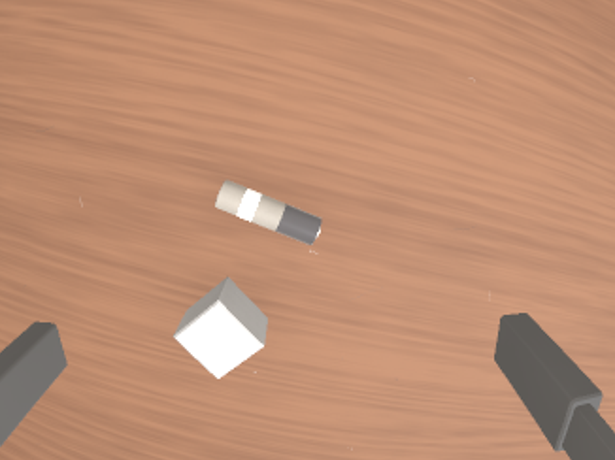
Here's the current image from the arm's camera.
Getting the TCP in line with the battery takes 0.9 cm left and 0.5 cm up.
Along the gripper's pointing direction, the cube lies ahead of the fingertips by 9.5 cm.
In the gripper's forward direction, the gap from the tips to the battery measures 11.3 cm.
